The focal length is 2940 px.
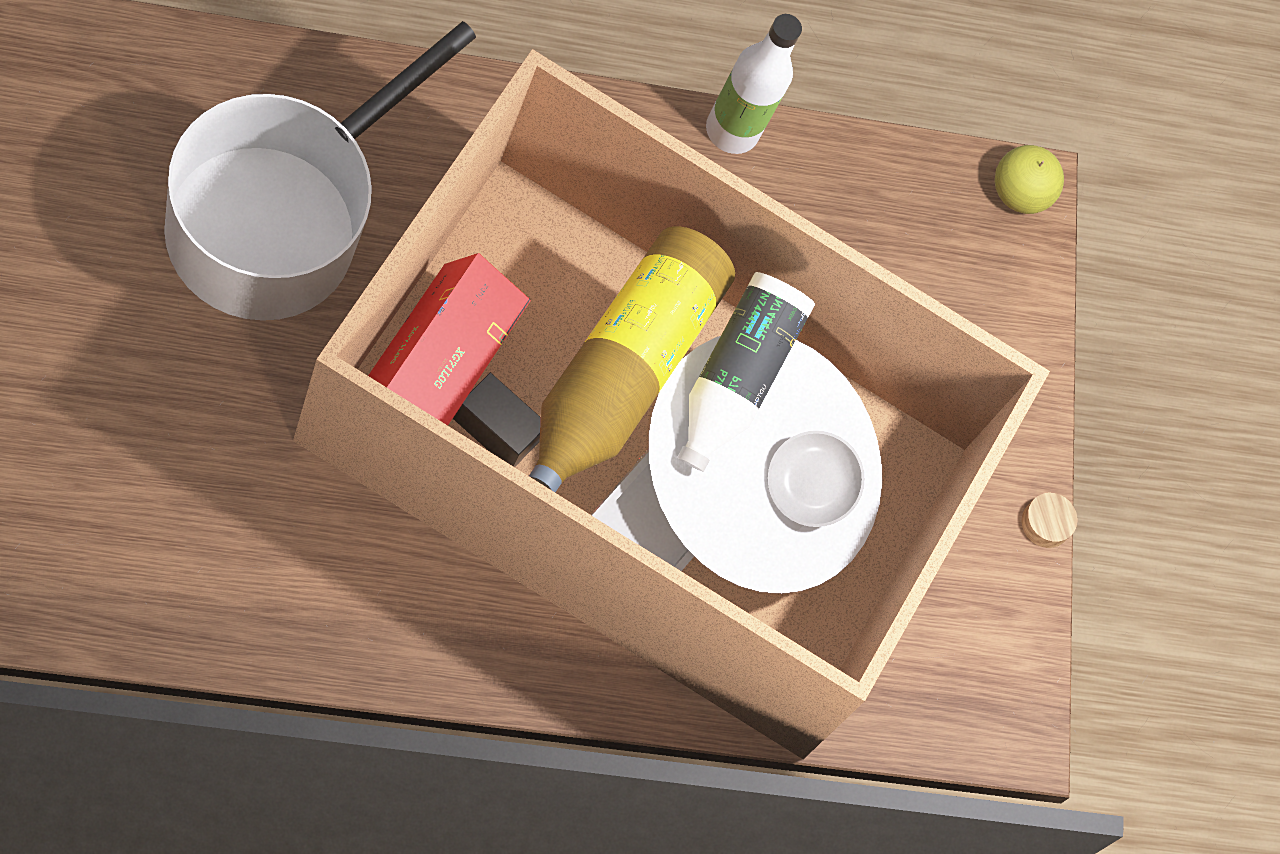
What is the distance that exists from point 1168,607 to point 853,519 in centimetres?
102.8

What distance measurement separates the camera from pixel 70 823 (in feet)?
10.098

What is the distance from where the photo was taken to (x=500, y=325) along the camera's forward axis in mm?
2945

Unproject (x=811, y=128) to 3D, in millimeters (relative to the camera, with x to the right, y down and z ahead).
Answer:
(186, -323, 3184)

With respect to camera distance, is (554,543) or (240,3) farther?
(240,3)

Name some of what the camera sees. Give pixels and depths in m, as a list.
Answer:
- block (499, 420): 2.933 m

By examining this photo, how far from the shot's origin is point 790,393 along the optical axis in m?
2.968

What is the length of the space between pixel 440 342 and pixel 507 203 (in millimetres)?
231

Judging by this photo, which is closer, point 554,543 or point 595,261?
point 554,543

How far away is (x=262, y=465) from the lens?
2918 mm

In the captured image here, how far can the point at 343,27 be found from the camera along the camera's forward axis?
390.4 cm

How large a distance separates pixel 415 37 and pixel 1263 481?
128.4 cm

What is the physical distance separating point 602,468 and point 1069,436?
511 millimetres

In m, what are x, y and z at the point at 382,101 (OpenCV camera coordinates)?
(-0.258, -0.327, 2.949)

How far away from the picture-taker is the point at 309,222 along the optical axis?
118.77 inches

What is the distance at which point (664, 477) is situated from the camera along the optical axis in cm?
286.8

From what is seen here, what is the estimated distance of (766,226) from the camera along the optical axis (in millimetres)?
2916

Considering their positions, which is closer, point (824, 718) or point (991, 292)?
point (824, 718)
